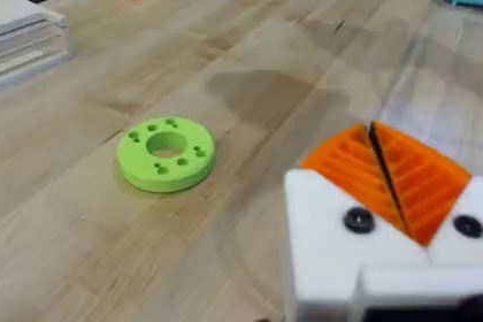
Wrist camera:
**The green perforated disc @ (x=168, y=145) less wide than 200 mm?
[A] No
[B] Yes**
B

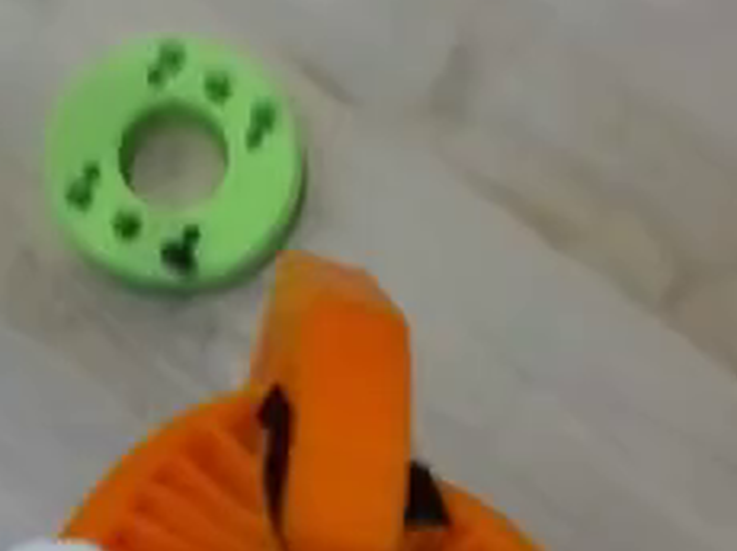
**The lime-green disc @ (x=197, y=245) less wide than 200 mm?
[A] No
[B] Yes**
B

